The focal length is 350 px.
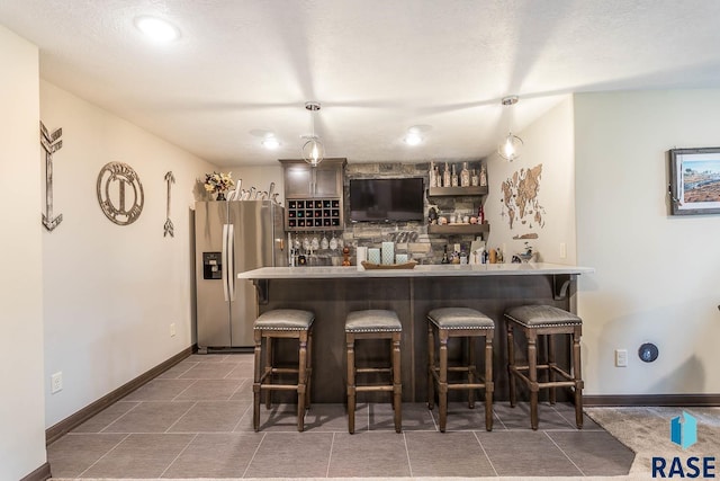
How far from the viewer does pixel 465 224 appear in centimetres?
477

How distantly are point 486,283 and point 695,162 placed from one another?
5.72 feet

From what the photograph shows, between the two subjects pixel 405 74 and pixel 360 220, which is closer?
pixel 405 74

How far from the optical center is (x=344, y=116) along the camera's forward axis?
306cm

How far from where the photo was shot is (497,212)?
435 centimetres

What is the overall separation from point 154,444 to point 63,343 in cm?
96

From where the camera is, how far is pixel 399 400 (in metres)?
2.30

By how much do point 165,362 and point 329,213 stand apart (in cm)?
255

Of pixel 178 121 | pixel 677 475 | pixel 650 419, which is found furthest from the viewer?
pixel 178 121

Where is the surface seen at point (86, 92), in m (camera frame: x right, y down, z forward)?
(-1.98, -1.07, 2.53)

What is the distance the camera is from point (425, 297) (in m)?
2.74

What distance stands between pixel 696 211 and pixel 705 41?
1202mm

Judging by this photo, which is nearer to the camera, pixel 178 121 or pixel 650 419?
pixel 650 419

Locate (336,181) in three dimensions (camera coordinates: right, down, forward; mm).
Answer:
(-312, -791, 4734)

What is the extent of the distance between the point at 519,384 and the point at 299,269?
1.95 m

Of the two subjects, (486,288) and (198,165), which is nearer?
(486,288)

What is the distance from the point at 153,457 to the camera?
210 centimetres

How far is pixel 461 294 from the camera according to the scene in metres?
2.74

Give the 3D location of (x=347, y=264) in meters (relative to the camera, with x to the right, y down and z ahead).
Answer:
(-0.18, 0.33, 4.84)

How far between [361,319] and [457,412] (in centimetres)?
103

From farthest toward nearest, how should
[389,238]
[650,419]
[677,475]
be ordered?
[389,238] > [650,419] > [677,475]

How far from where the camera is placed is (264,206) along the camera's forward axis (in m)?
4.20

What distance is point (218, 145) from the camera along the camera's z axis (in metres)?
3.93
